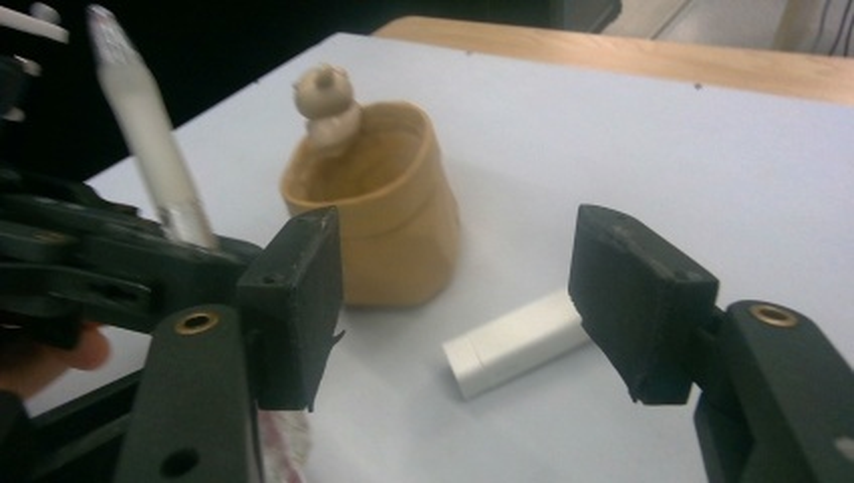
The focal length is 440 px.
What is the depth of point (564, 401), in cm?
17.4
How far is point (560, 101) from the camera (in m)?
0.324
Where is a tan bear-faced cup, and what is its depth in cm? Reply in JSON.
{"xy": [363, 168], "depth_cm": 23.2}
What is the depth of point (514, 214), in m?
0.253
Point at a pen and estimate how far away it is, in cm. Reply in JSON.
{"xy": [182, 226], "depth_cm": 12.4}
